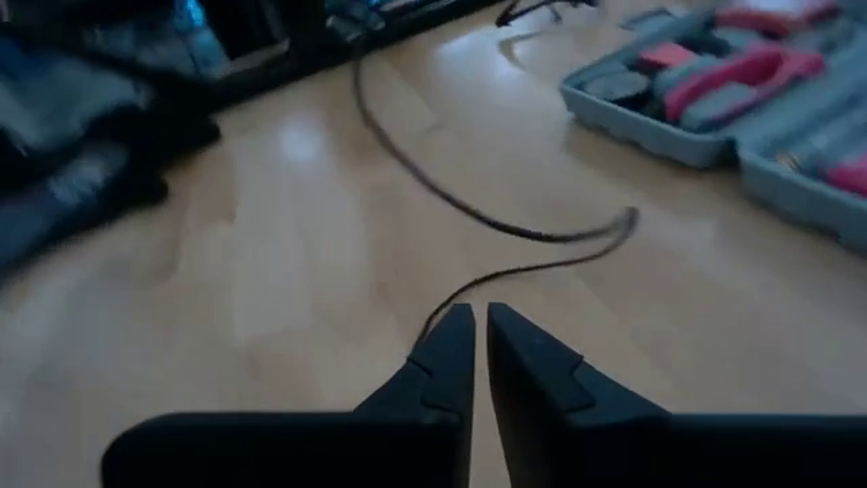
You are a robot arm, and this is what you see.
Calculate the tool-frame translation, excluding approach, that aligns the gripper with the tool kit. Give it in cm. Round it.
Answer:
17 centimeters to the right / 5 centimeters up
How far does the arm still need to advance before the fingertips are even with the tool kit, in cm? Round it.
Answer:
19 centimeters
